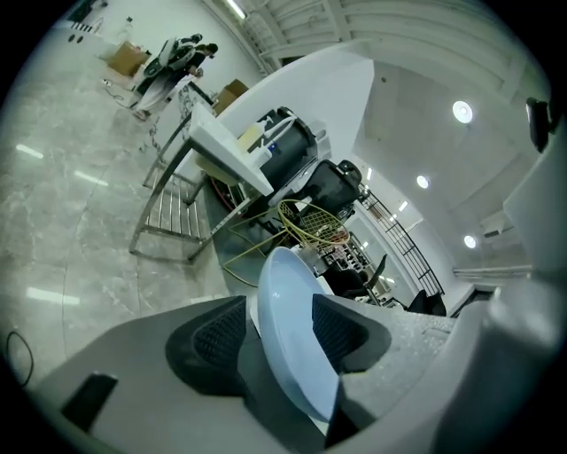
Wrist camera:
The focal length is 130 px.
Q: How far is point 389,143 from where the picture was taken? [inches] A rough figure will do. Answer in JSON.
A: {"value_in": 156}
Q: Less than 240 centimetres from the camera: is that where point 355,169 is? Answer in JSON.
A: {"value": true}
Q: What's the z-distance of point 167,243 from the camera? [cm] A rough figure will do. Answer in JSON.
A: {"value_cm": 78}
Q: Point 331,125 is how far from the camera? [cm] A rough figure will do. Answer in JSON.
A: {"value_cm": 218}
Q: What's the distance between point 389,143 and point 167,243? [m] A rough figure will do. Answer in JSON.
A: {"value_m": 6.95}
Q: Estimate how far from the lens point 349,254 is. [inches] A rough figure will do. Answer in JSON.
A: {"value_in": 191}
